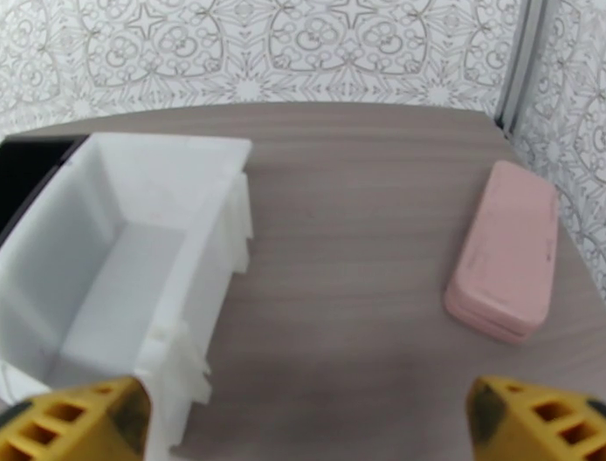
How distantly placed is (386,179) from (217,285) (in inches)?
7.04

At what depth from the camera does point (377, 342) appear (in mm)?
202

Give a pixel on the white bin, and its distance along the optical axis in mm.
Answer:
(193, 287), 144 mm

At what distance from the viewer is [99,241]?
0.749 feet

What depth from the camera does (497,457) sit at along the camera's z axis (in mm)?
69

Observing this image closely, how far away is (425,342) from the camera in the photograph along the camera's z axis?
201mm

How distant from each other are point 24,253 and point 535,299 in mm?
298

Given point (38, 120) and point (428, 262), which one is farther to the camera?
point (38, 120)

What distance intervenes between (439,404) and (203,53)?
1.380 feet

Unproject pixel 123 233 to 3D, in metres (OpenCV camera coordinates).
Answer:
(-0.136, 0.003, 0.253)

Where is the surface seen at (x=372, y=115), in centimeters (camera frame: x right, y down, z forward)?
(7.7, -12.8, 39.2)

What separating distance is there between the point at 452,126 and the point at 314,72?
6.92 inches

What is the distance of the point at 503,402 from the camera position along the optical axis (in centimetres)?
7.1

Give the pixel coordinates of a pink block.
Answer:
(505,251)

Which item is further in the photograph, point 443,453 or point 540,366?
point 540,366

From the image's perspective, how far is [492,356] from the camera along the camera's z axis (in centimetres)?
19.0

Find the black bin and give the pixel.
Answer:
[1,189]

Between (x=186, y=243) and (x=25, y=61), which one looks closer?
(x=186, y=243)

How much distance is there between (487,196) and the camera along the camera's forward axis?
251 millimetres

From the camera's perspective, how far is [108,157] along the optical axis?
0.216m
